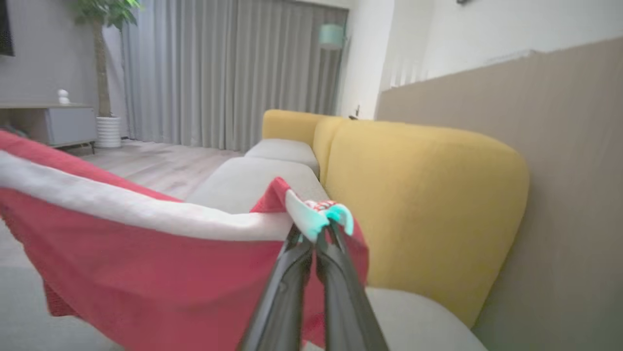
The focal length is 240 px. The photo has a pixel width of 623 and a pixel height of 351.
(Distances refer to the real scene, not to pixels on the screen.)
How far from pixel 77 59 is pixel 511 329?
3.975 m

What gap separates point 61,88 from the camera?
90.42 inches

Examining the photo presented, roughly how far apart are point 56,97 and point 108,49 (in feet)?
3.312

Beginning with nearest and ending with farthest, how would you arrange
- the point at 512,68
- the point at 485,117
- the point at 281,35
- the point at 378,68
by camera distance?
the point at 512,68 → the point at 485,117 → the point at 378,68 → the point at 281,35

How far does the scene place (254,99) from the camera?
3412mm

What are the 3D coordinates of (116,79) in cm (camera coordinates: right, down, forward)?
(-257.5, -152.8, 306.2)

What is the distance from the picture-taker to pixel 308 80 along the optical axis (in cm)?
339.0

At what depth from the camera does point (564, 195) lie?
48.3 centimetres

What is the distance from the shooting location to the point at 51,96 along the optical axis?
2.217 m

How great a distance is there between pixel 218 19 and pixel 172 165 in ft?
6.919

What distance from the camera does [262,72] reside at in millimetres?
3310

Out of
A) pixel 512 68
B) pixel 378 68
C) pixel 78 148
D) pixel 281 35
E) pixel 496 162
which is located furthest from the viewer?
pixel 281 35

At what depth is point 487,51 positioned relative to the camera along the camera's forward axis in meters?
1.083

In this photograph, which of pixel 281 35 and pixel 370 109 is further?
pixel 281 35

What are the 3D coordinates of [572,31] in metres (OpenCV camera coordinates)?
(0.848, -0.534, 0.717)

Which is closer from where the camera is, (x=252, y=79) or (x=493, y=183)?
(x=493, y=183)

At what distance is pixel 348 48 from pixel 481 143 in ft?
9.600

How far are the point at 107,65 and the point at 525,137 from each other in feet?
13.477

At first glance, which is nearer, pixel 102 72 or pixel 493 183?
pixel 493 183

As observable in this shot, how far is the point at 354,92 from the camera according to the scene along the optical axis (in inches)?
95.51

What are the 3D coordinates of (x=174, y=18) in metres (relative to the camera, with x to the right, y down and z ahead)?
(-1.773, -2.290, 3.013)

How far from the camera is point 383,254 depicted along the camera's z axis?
59.8 cm

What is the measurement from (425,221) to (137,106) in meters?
4.068
